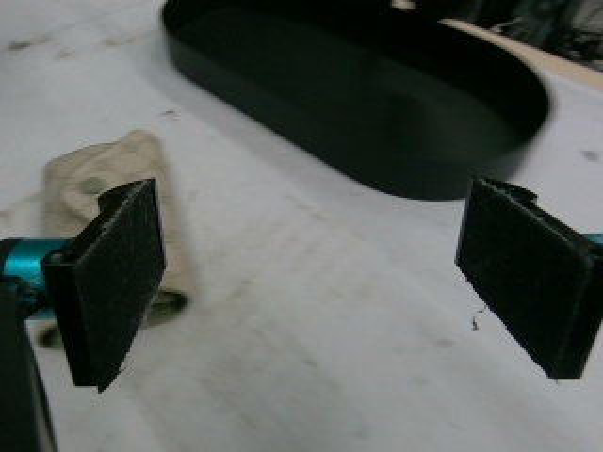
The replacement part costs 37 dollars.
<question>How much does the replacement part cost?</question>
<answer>The replacement part costs 37 dollars.</answer>
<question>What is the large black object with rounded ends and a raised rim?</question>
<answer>A black tray</answer>
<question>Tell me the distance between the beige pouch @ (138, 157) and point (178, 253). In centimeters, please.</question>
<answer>Estimated: 6.0 centimetres.</answer>
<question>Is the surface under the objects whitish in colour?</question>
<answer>Yes, it is whitish.</answer>
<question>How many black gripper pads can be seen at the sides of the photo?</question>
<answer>There are two black gripper pads.</answer>
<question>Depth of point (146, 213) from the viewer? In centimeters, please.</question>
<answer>Around 9.7 centimetres.</answer>
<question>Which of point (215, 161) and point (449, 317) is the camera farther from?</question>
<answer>Point (215, 161), it's more distant.</answer>
